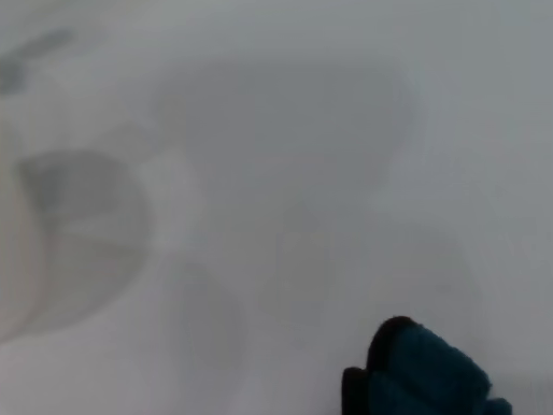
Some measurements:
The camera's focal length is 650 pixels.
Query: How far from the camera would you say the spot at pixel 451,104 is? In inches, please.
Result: 11in
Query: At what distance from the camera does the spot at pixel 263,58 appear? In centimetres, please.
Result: 30cm
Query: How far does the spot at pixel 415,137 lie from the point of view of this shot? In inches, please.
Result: 11in
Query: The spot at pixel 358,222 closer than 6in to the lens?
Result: no
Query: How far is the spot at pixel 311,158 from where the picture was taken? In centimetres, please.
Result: 27cm
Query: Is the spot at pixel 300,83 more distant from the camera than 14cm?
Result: yes
